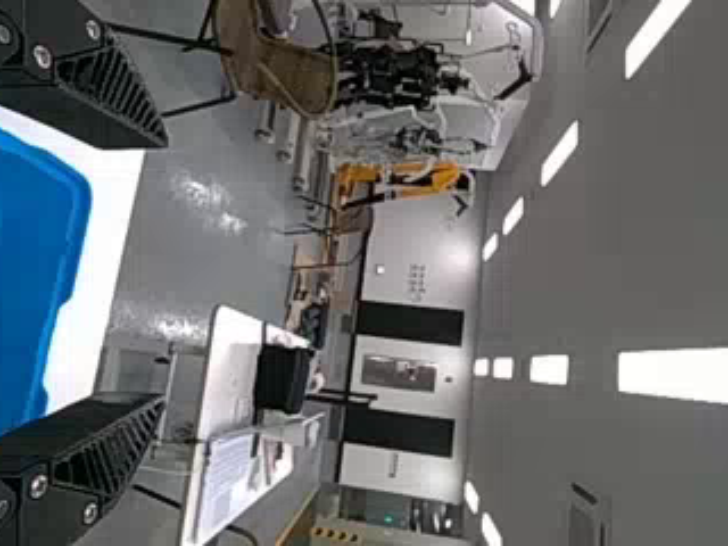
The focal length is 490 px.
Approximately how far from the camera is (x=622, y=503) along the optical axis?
3.53 metres

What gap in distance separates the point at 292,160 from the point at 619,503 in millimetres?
3747

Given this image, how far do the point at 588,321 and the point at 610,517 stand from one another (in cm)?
166.9

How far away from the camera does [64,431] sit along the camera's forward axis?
165mm

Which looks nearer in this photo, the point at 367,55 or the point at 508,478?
the point at 367,55

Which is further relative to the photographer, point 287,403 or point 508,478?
point 508,478

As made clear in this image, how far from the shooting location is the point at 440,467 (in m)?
9.06

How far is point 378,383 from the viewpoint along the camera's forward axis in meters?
9.14

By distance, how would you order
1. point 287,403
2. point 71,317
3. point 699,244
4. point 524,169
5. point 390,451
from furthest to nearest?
point 390,451 > point 524,169 > point 699,244 > point 287,403 > point 71,317

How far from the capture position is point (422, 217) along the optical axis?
373.15 inches

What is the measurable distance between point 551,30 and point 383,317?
5348mm

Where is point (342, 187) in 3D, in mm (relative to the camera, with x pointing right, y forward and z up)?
(-299, 6620, 1148)

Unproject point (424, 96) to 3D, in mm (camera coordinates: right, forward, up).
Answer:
(453, 3761, 1344)

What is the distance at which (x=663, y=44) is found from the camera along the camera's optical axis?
149.09 inches

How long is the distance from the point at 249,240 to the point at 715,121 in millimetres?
3074

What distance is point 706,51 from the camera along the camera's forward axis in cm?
316.0

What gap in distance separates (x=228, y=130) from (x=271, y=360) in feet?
6.75

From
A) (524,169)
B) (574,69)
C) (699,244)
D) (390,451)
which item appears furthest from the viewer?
(390,451)

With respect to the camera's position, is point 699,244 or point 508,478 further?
point 508,478

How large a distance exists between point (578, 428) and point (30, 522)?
5019mm

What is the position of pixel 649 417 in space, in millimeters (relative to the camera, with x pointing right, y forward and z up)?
(1878, 3327, -955)

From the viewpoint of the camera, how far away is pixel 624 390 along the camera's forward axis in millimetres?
3741

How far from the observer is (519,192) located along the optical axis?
7.74m
